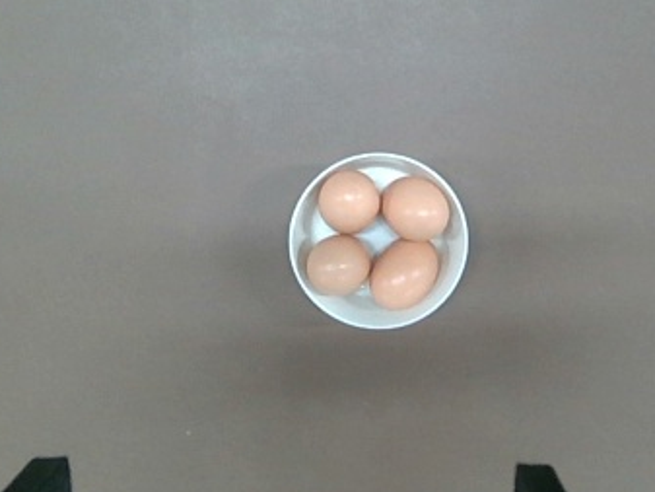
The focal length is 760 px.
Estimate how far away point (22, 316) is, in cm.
55.9
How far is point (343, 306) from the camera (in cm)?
51.4
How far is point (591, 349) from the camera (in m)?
0.56
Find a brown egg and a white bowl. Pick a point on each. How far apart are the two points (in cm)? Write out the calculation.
Brown egg: at (403, 279), depth ≈ 50.3 cm
White bowl: at (358, 310), depth ≈ 51.5 cm
Difference across the image ≈ 3.7 cm
Depth difference = 51.5 - 50.3 = 1.2 cm
Straight-line distance = √(difference across the image² + depth difference²) = √(3.7² + 1.2²) = 3.9 cm
